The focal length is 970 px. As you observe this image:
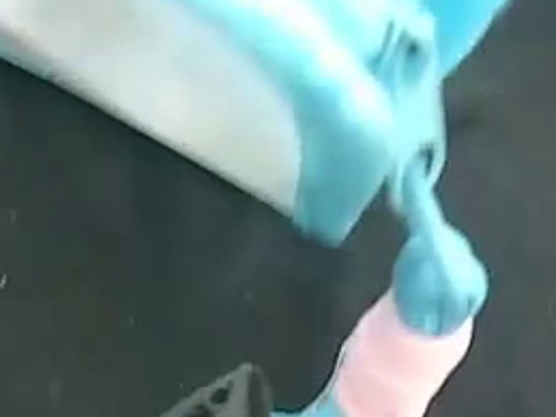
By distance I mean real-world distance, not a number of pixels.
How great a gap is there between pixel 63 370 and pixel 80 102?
2.96 inches

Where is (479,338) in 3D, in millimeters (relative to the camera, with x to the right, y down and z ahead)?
(53, 34, 249)

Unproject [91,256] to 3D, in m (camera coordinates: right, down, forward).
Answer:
(-0.046, 0.012, 0.244)

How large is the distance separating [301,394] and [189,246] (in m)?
0.048

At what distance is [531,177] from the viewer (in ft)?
0.912

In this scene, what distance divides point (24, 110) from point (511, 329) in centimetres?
14.0

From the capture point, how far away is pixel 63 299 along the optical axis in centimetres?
23.7

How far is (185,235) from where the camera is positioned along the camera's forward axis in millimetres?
251

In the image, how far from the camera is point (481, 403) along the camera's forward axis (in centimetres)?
24.0

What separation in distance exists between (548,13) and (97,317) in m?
0.174

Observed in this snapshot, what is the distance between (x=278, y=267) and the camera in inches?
9.88

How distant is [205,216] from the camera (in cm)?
25.5

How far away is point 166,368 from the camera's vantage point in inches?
9.16

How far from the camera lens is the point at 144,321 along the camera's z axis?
0.781ft

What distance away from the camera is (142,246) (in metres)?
0.248

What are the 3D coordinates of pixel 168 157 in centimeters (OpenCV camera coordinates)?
(-2.9, -1.3, 26.2)

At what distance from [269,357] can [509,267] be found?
0.073 m
